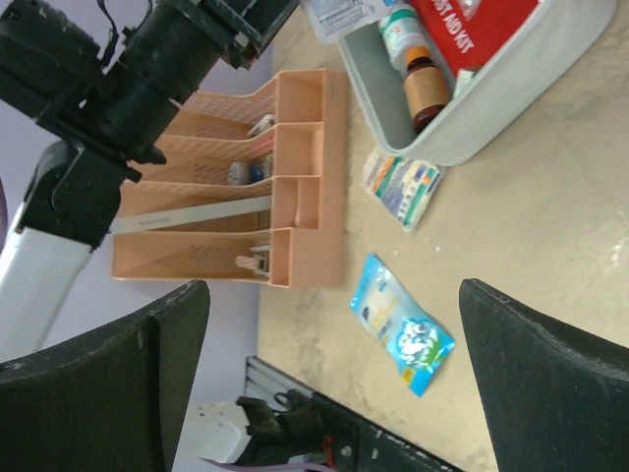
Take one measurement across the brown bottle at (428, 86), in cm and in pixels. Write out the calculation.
Physical span ≈ 4.4 cm
Endpoints: (405, 93), (445, 82)
Span in pixels = √((445 - 405)² + (93 - 82)²) = 41 px
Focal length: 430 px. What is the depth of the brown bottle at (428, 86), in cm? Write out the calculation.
Depth = focal length × physical span / span in pixels = 430 × 4.4 / 41 = 46.1 cm
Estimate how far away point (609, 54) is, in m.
0.34
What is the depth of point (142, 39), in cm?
31.1
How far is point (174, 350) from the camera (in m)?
0.12
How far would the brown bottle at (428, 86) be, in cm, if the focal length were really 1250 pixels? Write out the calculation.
Depth = focal length × physical span / span in pixels = 1250 × 4.4 / 41 = 134.1 cm
